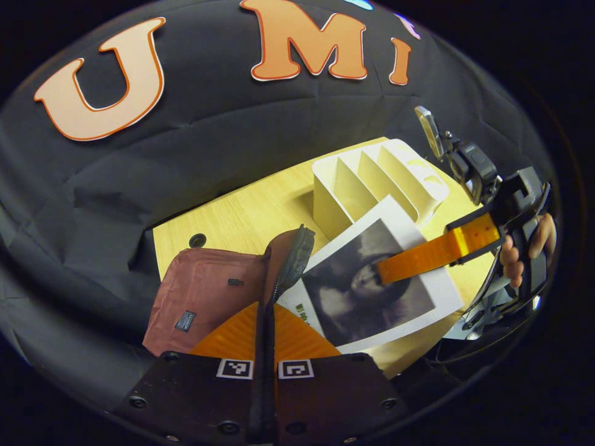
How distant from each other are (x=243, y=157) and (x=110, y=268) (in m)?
0.538

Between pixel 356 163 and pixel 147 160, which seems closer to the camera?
pixel 147 160

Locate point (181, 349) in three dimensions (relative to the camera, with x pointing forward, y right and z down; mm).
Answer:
(254, -203, 276)

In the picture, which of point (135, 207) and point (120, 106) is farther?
point (135, 207)

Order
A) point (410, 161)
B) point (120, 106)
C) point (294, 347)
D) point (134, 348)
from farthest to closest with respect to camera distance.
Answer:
1. point (410, 161)
2. point (134, 348)
3. point (120, 106)
4. point (294, 347)

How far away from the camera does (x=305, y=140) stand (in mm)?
592

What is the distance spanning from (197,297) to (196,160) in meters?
0.375

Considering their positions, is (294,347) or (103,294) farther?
(103,294)

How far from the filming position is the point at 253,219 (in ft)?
1.896

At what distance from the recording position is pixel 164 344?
0.810 ft

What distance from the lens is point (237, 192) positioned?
650 millimetres

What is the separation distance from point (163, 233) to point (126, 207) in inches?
6.88

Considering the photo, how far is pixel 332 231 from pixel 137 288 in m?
0.577

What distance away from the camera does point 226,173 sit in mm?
539

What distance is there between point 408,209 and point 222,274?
460mm

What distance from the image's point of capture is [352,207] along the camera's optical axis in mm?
513

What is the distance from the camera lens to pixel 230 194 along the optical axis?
0.644 metres

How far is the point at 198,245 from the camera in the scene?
523 millimetres

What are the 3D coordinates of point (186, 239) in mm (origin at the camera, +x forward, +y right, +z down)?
(536, -338, 57)

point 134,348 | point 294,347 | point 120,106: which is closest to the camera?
point 294,347

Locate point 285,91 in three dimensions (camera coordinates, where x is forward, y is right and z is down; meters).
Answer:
(0.380, -0.009, -0.359)

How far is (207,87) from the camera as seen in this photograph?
276mm

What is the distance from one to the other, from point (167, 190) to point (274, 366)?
0.556 m
